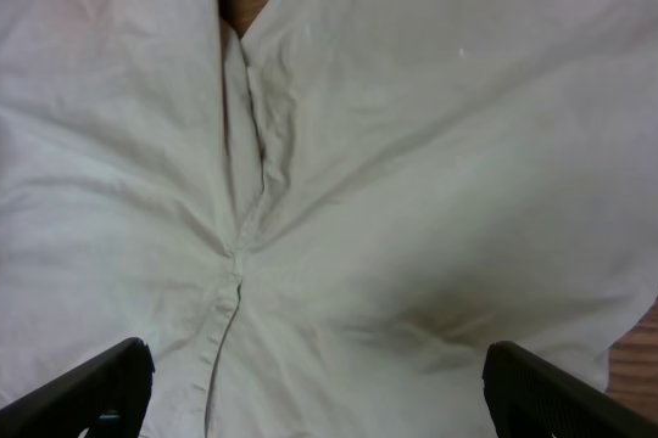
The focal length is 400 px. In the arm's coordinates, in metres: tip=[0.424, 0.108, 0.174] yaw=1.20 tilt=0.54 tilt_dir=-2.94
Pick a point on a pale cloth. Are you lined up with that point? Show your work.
Pale cloth: at (371, 192)
Going straight down, the gripper lands at: (400, 273)
Gap right in the picture ≈ -0.020 m
Gap up in the picture ≈ 0.055 m
Picture right, in the arm's axes = (cos(yaw), sin(yaw)) = (cos(1.20), sin(1.20)) = (0.362, 0.932)
Picture up, in the arm's axes = (-sin(yaw), cos(yaw)) = (-0.932, 0.362)
Move = gap right × picture right + gap up × picture up = -0.020 × (0.362, 0.932) + 0.055 × (-0.932, 0.362) = (-0.058, 0.001) m
New position = tip + move = (0.424, 0.108) + (-0.058, 0.001) = (0.366, 0.109) m
Distance to move = √((-0.058)² + 0.001²) = 0.058 m
Lined up (within 0.02 m)? 0.058 ≥ 0.02, so no
